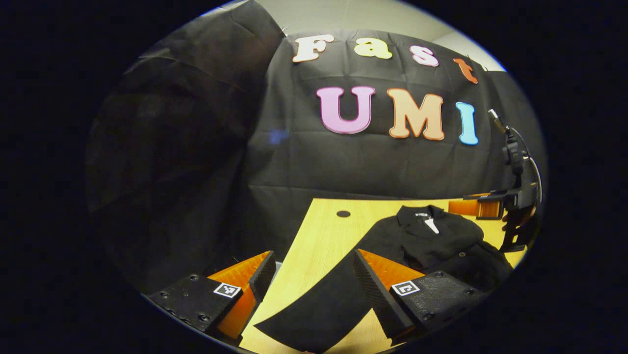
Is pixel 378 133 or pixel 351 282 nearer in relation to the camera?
pixel 351 282

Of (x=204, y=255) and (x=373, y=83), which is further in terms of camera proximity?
(x=373, y=83)

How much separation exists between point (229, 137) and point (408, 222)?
777 mm

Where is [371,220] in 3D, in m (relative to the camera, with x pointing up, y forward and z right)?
(-0.158, 0.485, 0.195)

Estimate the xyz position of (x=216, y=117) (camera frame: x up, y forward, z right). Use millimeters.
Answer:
(253, 444, -358)

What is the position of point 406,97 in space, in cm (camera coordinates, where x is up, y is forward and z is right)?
(47.7, 59.1, 48.1)

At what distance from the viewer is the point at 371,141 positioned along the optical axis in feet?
2.369

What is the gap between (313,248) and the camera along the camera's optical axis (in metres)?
0.355

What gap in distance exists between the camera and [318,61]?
2.187 ft

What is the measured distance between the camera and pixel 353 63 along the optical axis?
2.038 feet

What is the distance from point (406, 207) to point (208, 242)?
2.530 ft

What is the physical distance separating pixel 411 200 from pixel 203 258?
35.75 inches

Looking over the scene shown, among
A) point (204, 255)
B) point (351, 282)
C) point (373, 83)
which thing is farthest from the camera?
point (373, 83)

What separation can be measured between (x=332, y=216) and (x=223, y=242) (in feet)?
1.606

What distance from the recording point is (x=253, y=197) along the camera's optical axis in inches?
34.48

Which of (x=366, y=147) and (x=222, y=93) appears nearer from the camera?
(x=222, y=93)

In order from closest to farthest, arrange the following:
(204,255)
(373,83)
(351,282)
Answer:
(351,282)
(204,255)
(373,83)

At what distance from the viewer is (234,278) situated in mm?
79

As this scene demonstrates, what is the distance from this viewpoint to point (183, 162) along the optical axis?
0.329 m

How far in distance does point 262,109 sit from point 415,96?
0.860m

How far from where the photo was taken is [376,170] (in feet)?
2.487

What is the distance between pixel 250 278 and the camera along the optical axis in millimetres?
85

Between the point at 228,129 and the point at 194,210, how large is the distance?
15.32 inches
